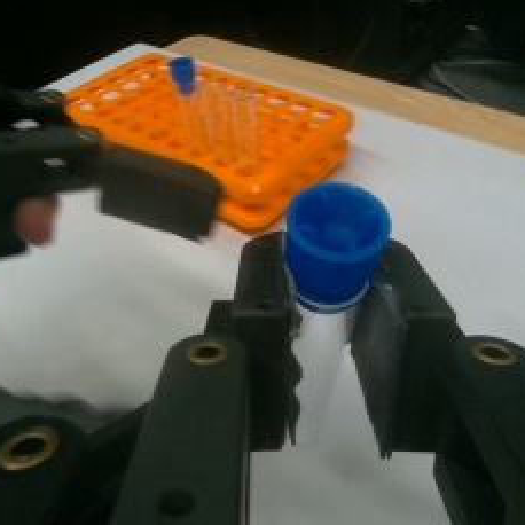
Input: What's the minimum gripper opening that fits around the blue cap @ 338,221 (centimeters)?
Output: 1.3 centimeters
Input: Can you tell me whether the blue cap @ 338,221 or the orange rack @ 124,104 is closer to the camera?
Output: The blue cap
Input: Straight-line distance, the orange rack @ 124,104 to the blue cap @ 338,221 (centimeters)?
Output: 40.4 centimeters
